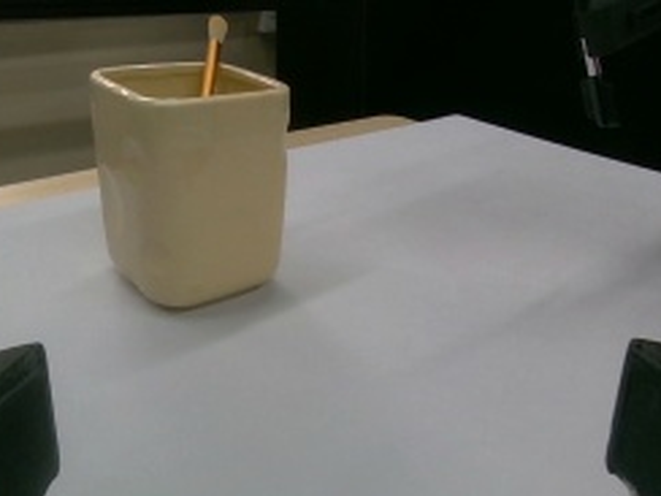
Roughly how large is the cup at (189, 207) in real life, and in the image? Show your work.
True size ≈ 13.7 cm
Endpoints: (189, 63), (189, 304)
Size in the image = 304 − 63 = 241 px
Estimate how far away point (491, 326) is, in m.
0.321
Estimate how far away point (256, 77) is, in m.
0.305
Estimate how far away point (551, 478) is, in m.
0.231
